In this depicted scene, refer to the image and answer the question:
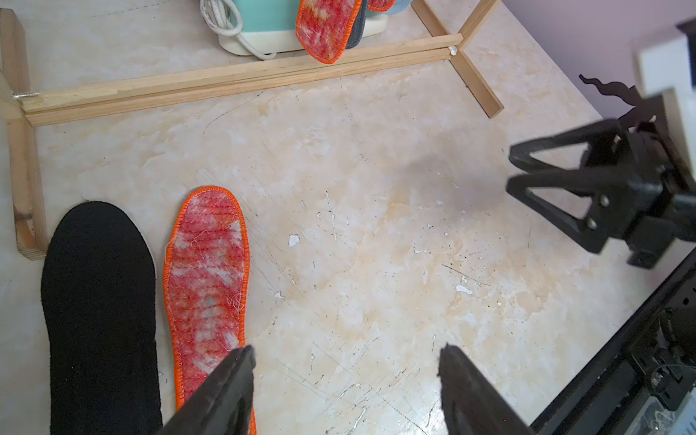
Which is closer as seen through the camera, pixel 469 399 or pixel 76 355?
pixel 469 399

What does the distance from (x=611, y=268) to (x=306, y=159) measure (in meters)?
0.462

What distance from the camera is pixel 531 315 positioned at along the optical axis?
0.380 metres

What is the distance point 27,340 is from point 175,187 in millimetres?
156

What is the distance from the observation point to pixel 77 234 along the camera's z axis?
259 mm

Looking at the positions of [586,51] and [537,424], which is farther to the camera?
[586,51]

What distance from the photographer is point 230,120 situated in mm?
356

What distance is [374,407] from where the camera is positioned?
290 mm

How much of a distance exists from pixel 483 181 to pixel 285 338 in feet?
1.112

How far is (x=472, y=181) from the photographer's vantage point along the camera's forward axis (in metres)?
0.435

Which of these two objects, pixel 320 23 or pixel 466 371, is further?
pixel 320 23

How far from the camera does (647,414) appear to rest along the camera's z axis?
36.8 centimetres

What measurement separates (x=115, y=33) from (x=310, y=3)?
254mm

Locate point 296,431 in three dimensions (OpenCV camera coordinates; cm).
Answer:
(-4.4, 16.8, 26.5)

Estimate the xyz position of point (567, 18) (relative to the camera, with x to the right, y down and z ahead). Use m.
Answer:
(0.492, -0.420, 0.655)

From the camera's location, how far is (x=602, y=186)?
0.214 metres

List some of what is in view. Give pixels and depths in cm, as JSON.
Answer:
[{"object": "floor", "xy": [373, 216], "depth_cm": 36.6}]

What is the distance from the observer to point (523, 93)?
562 millimetres
